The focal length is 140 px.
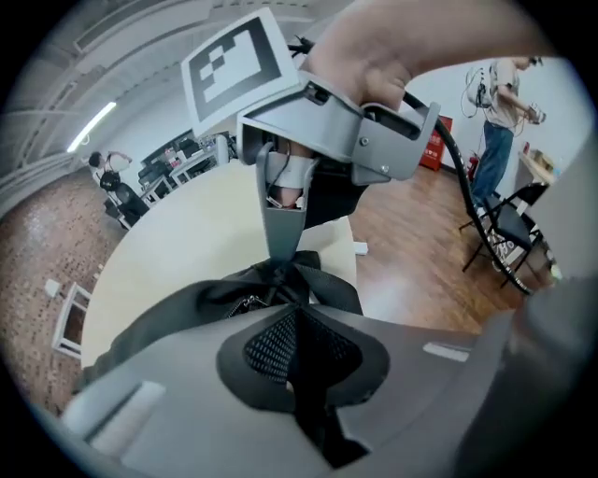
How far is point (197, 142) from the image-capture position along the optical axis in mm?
2775

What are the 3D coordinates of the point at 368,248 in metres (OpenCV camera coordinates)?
(0.533, 0.100, 1.009)

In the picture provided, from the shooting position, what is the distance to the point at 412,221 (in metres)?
1.08

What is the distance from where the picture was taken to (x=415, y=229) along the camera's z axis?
1024 millimetres

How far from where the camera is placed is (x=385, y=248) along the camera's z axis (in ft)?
3.20

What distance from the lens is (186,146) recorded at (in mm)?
2600

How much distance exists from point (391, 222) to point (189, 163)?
2.43 metres

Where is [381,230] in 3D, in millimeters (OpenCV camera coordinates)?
(703, -48, 1094)

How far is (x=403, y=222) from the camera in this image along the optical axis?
1.09m

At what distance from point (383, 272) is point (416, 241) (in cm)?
43.1

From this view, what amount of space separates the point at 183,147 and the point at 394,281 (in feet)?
15.21

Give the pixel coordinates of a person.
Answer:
[501,83]

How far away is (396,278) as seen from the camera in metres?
0.82

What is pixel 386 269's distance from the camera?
34.46 inches
